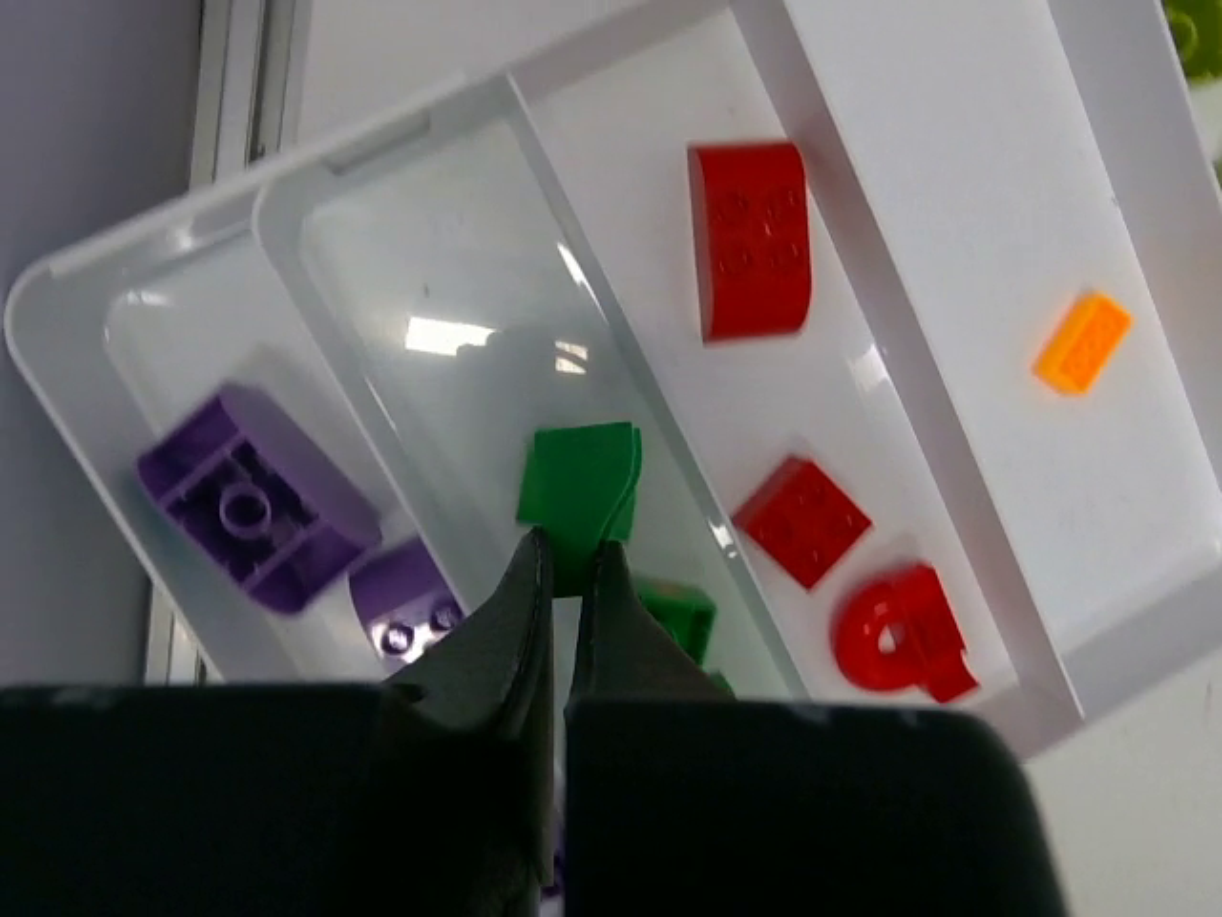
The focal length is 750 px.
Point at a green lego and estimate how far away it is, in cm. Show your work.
Position in the image: (583, 469)
Edges: (521, 498), (632, 516)
Size in the image = √((632 − 521)² + (516 − 498)²) = 112 px
Actual size ≈ 2.1 cm
Depth = focal length × actual size / size in the image = 750 × 2.1 / 112 = 14.1 cm
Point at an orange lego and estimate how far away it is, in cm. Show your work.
Position in the image: (1096, 323)
Edges: (1054, 388), (1111, 301)
Size in the image = √((1111 − 1054)² + (388 − 301)²) = 104 px
Actual size ≈ 3.5 cm
Depth = focal length × actual size / size in the image = 750 × 3.5 / 104 = 25.2 cm
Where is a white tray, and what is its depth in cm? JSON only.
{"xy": [1062, 516], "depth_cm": 27.4}
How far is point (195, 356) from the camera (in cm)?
22.9
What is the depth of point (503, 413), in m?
0.24
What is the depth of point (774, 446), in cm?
25.7
